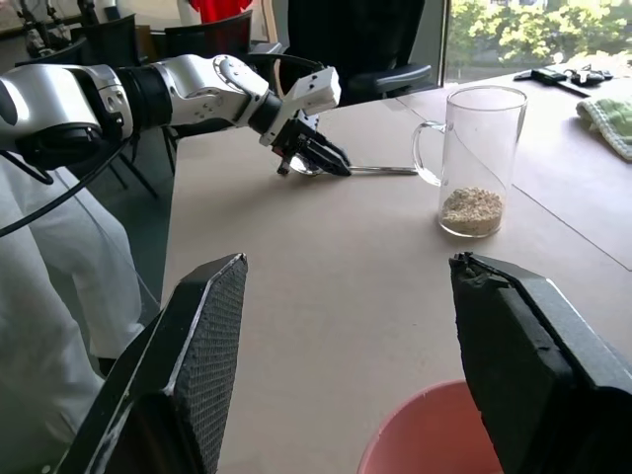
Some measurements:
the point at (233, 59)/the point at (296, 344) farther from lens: the point at (233, 59)
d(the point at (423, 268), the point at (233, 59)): 12.0 in
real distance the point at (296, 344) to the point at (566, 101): 22.9 in
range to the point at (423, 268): 13.8 in
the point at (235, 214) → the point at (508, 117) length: 11.4 in
